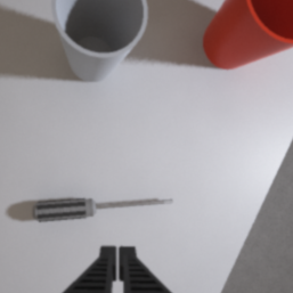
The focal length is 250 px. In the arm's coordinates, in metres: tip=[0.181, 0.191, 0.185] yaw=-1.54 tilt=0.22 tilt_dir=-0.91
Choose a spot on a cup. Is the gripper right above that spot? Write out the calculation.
Cup: at (98, 16)
Spot straight below the gripper: (97, 213)
Error right in the picture ≈ -0.002 m
Error up in the picture ≈ 0.182 m
Picture right, in the arm's axes = (cos(yaw), sin(yaw)) = (cos(-1.54), sin(-1.54)) = (0.031, -1.000)
Picture up, in the arm's axes = (-sin(yaw), cos(yaw)) = (1.000, 0.031)
Move = error right · picture right + error up · picture up = -0.002 · (0.031, -1.000) + 0.182 · (1.000, 0.031) = (0.182, 0.008) m
New position = tip + move = (0.181, 0.191) + (0.182, 0.008) = (0.363, 0.199) m
Distance to move = √(0.182² + 0.008²) = 0.182 m
Lined up (within 0.02 m)? 0.182 ≥ 0.02, so no
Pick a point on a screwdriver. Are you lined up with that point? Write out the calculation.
Screwdriver: at (77, 208)
Spot straight below the gripper: (97, 213)
Error right in the picture ≈ -0.020 m
Error up in the picture ≈ 0.009 m
Picture right, in the arm's axes = (cos(yaw), sin(yaw)) = (cos(-1.54), sin(-1.54)) = (0.031, -1.000)
Picture up, in the arm's axes = (-sin(yaw), cos(yaw)) = (1.000, 0.031)
Move = error right · picture right + error up · picture up = -0.020 · (0.031, -1.000) + 0.009 · (1.000, 0.031) = (0.008, 0.020) m
New position = tip + move = (0.181, 0.191) + (0.008, 0.020) = (0.189, 0.211) m
Distance to move = √(0.008² + 0.020²) = 0.022 m
Lined up (within 0.02 m)? 0.022 ≥ 0.02, so no
